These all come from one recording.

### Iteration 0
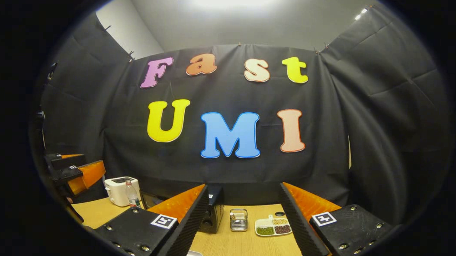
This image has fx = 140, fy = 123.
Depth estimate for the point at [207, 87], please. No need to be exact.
Around 88 centimeters

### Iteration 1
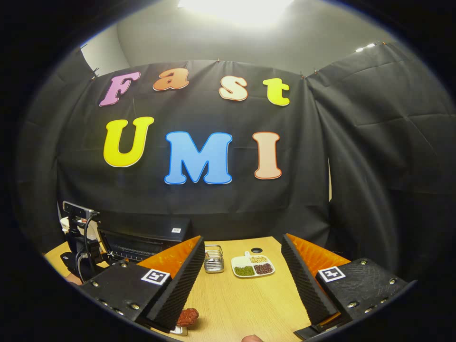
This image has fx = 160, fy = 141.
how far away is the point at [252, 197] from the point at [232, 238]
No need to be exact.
Around 27 centimeters
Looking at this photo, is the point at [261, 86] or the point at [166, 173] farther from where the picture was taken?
The point at [261, 86]
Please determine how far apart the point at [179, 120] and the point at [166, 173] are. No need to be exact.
Around 32 centimeters
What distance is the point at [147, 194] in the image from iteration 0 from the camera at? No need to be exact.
Around 45 centimeters

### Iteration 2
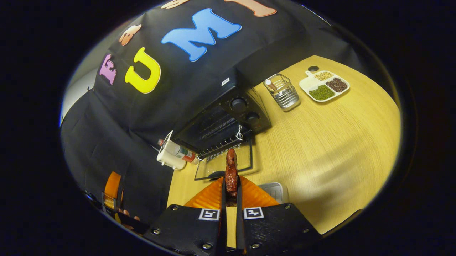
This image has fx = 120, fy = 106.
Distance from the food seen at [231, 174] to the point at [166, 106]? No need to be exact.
Around 74 centimeters
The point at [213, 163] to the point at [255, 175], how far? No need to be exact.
Around 19 centimeters
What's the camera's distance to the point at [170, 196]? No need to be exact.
Around 53 centimeters
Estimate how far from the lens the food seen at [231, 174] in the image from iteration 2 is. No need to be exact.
Around 11 centimeters
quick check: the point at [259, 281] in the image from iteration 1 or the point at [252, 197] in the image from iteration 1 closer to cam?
The point at [259, 281] in the image from iteration 1

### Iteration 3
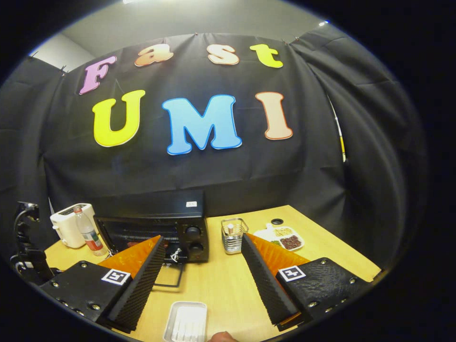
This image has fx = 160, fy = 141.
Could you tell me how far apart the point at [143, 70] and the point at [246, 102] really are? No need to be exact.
Around 59 centimeters
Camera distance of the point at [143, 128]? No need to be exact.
Around 60 centimeters
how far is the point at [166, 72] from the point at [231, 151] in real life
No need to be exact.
Around 59 centimeters
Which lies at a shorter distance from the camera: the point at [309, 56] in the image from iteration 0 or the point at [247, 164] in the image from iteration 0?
The point at [247, 164] in the image from iteration 0
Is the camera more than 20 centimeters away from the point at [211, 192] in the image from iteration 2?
Nope
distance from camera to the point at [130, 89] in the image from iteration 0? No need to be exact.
Around 92 centimeters
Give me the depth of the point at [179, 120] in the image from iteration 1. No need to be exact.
Around 75 centimeters
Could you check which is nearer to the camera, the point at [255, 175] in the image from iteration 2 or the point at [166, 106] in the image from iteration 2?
The point at [255, 175] in the image from iteration 2
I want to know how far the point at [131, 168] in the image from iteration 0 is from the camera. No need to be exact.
Around 79 centimeters
